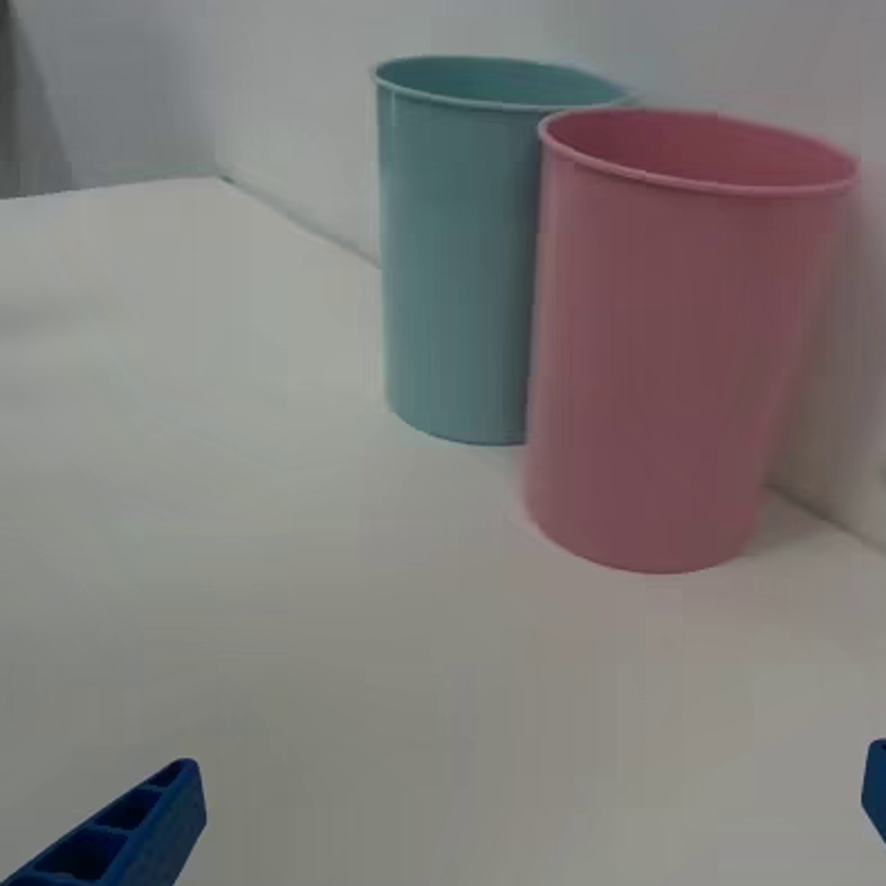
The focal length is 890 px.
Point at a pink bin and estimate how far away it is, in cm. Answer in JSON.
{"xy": [674, 308], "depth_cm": 42.4}
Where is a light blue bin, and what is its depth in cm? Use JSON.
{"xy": [458, 164], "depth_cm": 50.7}
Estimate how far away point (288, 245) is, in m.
0.879
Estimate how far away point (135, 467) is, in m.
0.554
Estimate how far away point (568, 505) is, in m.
0.510
